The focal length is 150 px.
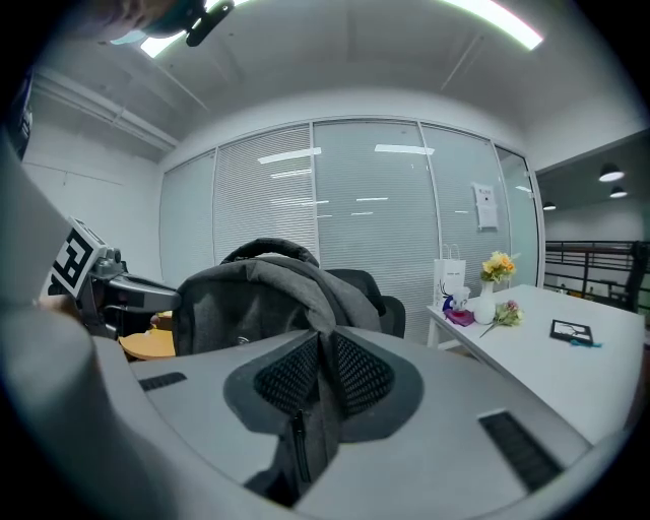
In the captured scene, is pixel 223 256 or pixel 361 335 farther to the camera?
pixel 223 256

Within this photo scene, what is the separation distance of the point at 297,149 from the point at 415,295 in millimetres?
1791

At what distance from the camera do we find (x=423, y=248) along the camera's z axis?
125.6 cm

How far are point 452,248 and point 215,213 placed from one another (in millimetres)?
2425

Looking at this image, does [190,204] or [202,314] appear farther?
[190,204]

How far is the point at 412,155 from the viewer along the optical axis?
1241mm

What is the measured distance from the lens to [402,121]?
121.8 centimetres

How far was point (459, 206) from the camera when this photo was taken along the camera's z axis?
121.2 centimetres

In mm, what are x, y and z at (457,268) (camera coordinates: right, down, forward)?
(692, 73, 673)

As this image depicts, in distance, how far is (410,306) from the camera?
4.183 ft

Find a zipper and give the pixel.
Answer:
(301, 447)

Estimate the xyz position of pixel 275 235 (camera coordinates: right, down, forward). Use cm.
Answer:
(-47.6, -18.2, 135.0)

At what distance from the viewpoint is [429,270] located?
4.118 feet

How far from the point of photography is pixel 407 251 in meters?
1.27

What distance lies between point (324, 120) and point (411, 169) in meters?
1.00

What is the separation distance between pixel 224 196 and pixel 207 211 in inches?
10.93

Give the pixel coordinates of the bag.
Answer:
(254, 300)

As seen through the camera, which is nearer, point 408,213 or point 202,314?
point 202,314

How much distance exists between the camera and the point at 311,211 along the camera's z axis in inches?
52.21
